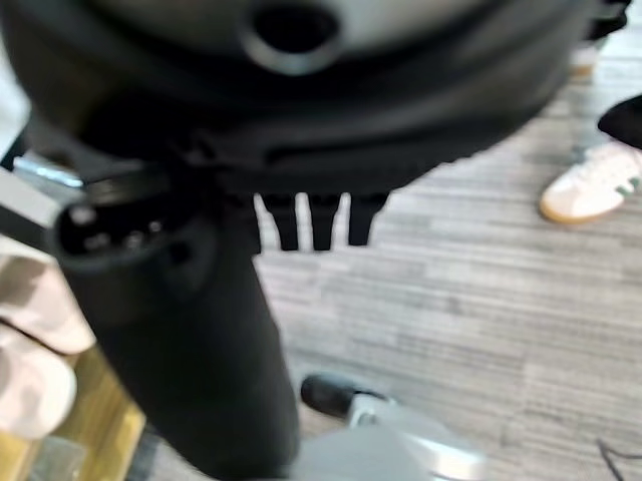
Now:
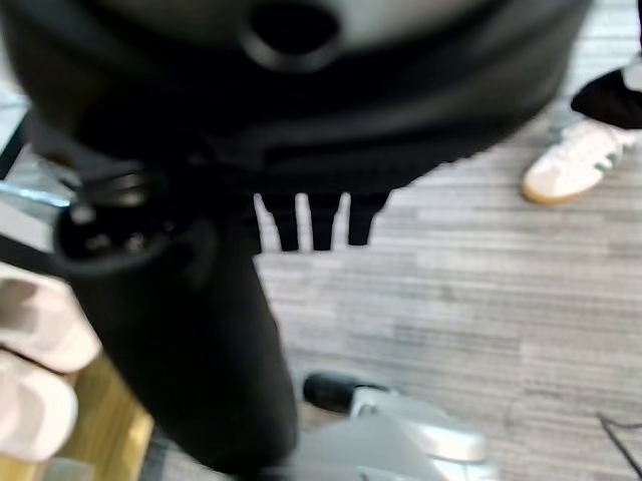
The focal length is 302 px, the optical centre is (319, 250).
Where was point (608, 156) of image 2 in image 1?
[630, 180]
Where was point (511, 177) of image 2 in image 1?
[529, 194]
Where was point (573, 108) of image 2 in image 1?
[599, 129]
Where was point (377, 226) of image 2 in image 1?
[385, 232]
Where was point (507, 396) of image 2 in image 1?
[506, 415]
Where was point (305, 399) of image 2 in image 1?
[302, 400]
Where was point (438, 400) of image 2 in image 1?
[436, 413]
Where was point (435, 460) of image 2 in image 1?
[436, 478]
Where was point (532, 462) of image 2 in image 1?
out of view
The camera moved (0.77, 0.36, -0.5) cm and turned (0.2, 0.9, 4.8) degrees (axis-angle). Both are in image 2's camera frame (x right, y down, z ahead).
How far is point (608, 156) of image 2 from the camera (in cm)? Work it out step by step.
Same point in image 1: (630, 180)
Lens distortion: small
With the camera's turn undone = (630, 180) rotated by (-0.2, -0.9, -4.8) degrees = (613, 157)
Disparity in x = 613 − 608 = 5 px, too small to triangulate
Estimated depth ≈ 55.9 cm
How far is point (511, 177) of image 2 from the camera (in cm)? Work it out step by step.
Same point in image 1: (529, 194)
Lens distortion: small
With the camera's turn undone = (529, 194) rotated by (-0.2, -0.9, -4.8) degrees = (517, 179)
Disparity in x = 517 − 511 = 6 px, too small to triangulate
Estimated depth ≈ 62.9 cm
